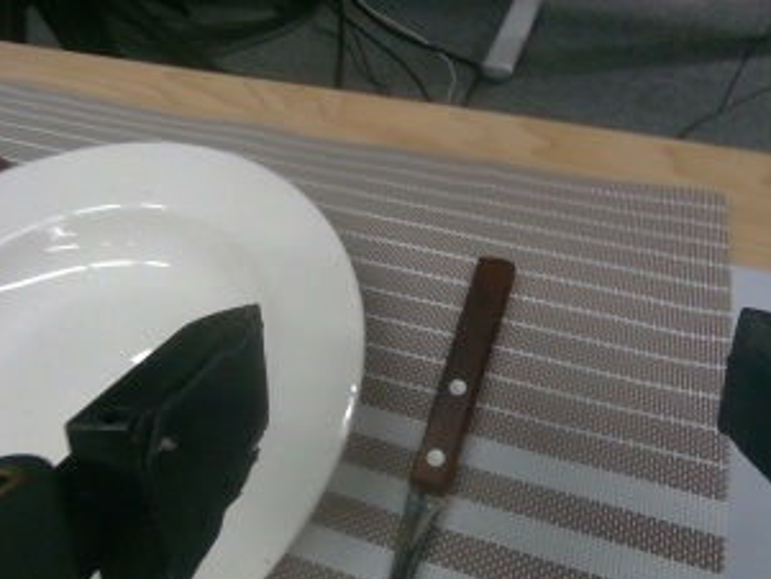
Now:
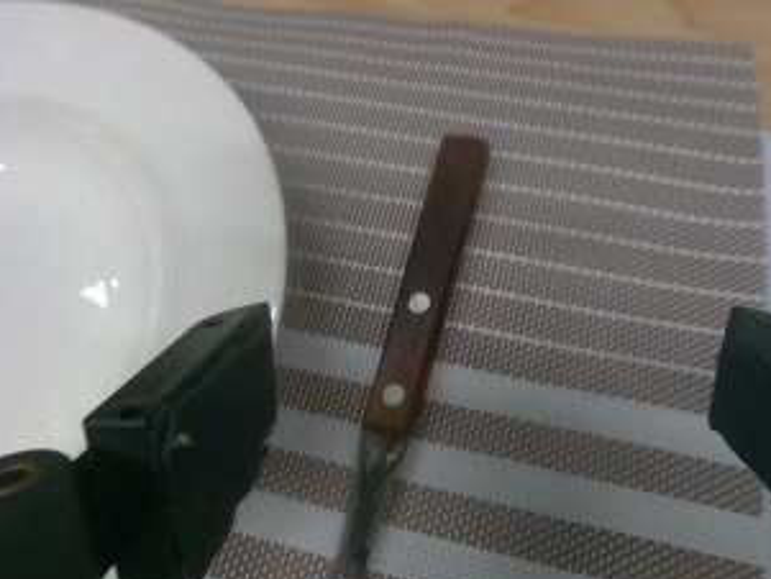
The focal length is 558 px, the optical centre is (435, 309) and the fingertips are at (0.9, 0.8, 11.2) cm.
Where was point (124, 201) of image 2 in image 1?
[236, 295]
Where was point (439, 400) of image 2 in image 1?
[469, 465]
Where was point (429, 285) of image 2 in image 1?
[465, 373]
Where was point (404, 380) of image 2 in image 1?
[443, 447]
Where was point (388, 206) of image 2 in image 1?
[434, 308]
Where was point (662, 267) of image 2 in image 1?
[649, 369]
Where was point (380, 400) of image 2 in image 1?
[425, 461]
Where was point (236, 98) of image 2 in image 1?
[322, 216]
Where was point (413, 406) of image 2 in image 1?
[450, 468]
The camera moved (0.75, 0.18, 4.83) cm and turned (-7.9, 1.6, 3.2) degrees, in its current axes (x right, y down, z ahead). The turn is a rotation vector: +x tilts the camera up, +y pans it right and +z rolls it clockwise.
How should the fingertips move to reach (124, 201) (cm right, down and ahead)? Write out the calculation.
Same point in image 1: (236, 295)
Lens distortion: small
Corrected for the turn = (236, 295) rotated by (7.9, -1.6, -3.2) degrees = (213, 229)
Disparity in x = 213 - 124 = 89 px
Pixels from centre = 213 - 435 = -222 px
Depth = (focal length × move right - pixels from centre × move ahead) / disparity = (558 × 0.75 - (-222) × 4.83) / 89 = (418.5 - (-1072.26)) / 89 = 1490.76 / 89 = 16.8 cm
Right of the camera = (x - centre x) × depth / focal length = (124 - 435) × 16.8 / 558 = -9.4 cm
Down from the camera = (y - centre y) × depth / focal length = (201 - 309) × 16.8 / 558 = -3.3 cm
Offset = (right, down, depth) - fingertips = (-9.4, -3.3, 16.8) - (0.9, 0.8, 11.2) = (-10.3, -4.1, 5.6) cm
Would the fingertips close on that exact spot? no
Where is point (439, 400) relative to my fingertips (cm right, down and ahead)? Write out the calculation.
Same point in image 1: (469, 465)
Lens distortion: small
Corrected for the turn = (469, 465) rotated by (7.9, -1.6, -3.2) degrees = (459, 383)
Disparity in x = 459 - 439 = 20 px
Pixels from centre = 459 - 435 = 24 px
Depth = (focal length × move right - pixels from centre × move ahead) / disparity = (558 × 0.75 - 24 × 4.83) / 20 = (418.5 - 115.92) / 20 = 302.58 / 20 = 15.1 cm
Right of the camera = (x - centre x) × depth / focal length = (439 - 435) × 15.1 / 558 = 0.1 cm
Down from the camera = (y - centre y) × depth / focal length = (400 - 309) × 15.1 / 558 = 2.5 cm
Offset = (right, down, depth) - fingertips = (0.1, 2.5, 15.1) - (0.9, 0.8, 11.2) = (-0.8, 1.7, 3.9) cm
Would the fingertips close on that exact spot? no
